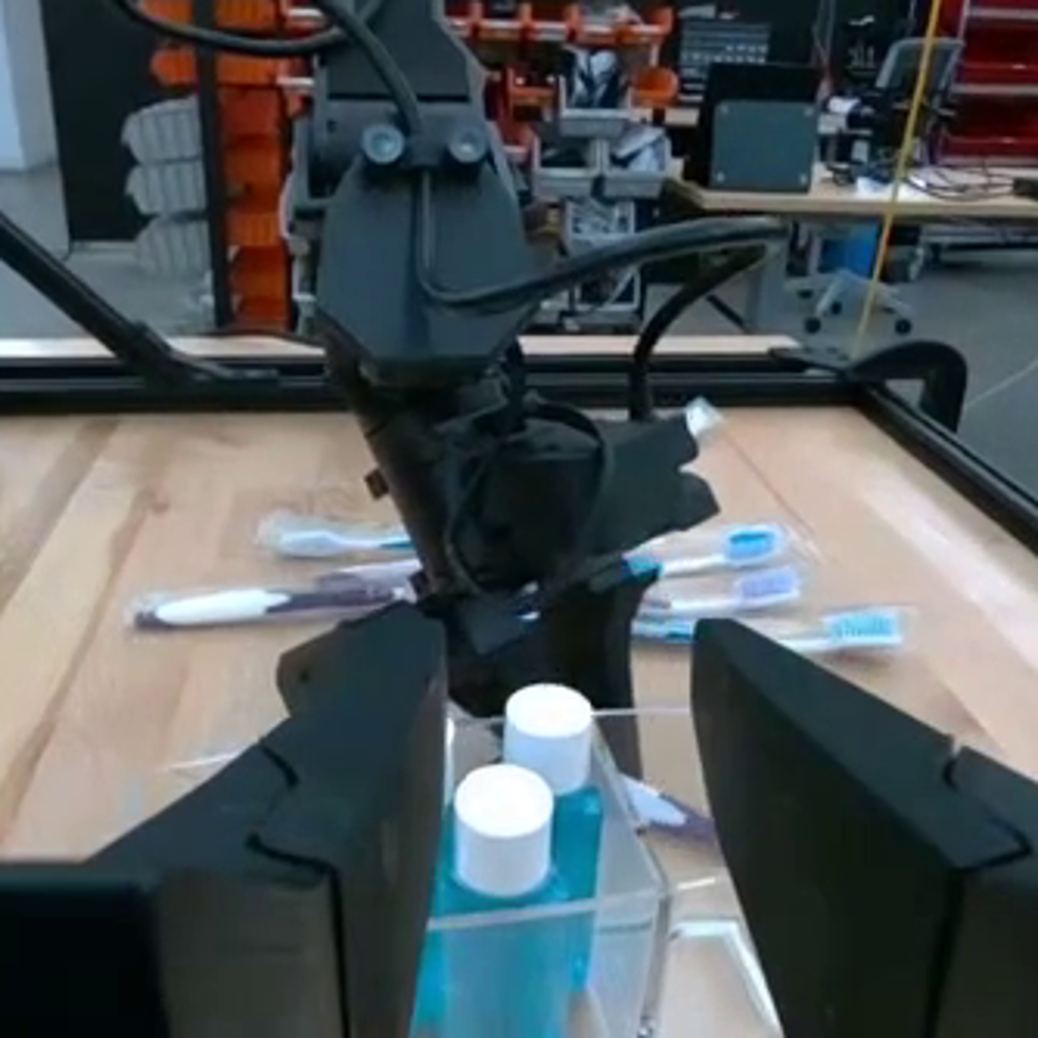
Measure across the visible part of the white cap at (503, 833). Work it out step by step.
Physical size ≈ 2.9 cm
Edge pixels: (503, 766), (503, 896)
Apparent size = 896 − 766 = 130 px
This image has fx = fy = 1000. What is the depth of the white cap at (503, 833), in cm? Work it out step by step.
Depth = focal length × physical size / apparent size = 1000 × 2.9 / 130 = 22.3 cm
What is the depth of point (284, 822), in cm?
6.2
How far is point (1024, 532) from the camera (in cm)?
55.2
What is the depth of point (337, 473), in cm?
61.7
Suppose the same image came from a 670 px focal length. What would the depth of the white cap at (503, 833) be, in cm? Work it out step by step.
Depth = focal length × physical size / apparent size = 670 × 2.9 / 130 = 14.9 cm
